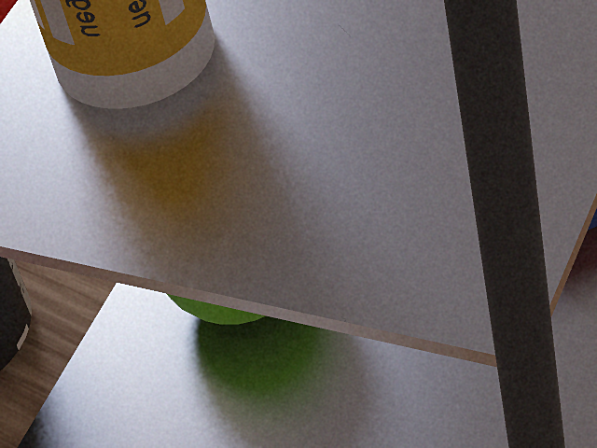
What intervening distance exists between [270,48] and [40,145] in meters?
0.083

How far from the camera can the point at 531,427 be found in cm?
53.8

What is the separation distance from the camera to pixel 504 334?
1.676 feet

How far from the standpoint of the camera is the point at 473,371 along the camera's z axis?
2.378 feet

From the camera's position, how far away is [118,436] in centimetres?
73.2

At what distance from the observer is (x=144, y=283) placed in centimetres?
57.8

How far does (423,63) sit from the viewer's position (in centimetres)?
62.0

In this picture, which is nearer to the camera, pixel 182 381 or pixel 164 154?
pixel 164 154

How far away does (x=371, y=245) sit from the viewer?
1.868 feet

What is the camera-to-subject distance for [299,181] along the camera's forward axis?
59.3cm

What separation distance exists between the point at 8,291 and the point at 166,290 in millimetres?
195

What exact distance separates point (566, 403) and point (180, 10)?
0.705 feet

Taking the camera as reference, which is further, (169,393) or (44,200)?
(169,393)

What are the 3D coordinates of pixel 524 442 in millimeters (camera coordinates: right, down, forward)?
(65, 63, 545)

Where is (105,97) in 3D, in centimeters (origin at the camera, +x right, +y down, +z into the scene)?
(-6.4, -4.2, 62.7)

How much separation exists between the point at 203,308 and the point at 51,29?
6.25 inches

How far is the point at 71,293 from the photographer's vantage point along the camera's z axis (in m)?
0.795

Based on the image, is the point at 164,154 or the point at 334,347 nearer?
the point at 164,154

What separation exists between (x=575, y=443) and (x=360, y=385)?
8.7 cm

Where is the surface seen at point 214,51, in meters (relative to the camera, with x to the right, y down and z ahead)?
(-0.029, -0.058, 0.642)

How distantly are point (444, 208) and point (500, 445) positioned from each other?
0.508 feet
